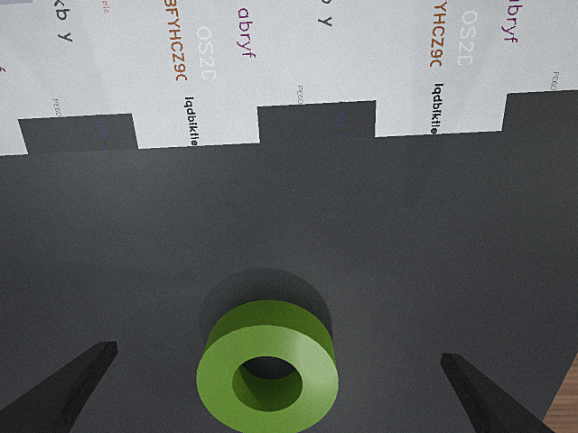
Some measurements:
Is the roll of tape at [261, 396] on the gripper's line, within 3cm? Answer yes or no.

no

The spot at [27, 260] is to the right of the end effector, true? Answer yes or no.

no

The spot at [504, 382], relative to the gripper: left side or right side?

right

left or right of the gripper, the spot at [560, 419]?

right

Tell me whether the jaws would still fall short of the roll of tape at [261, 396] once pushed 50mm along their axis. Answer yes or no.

no

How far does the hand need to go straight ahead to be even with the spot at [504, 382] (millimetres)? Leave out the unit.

42

